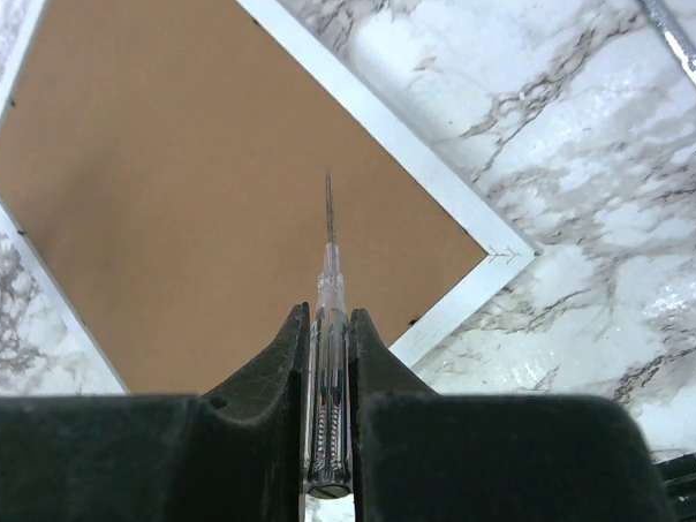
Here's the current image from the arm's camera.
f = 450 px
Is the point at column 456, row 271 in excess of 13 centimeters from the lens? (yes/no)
yes

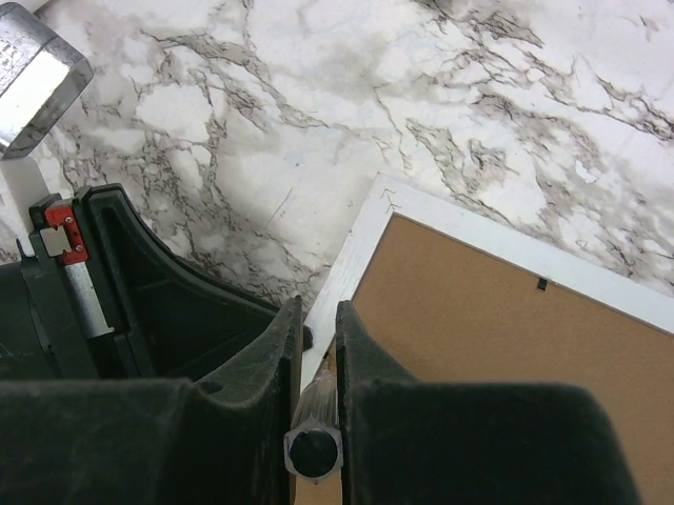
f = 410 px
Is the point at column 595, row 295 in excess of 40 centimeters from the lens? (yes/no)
no

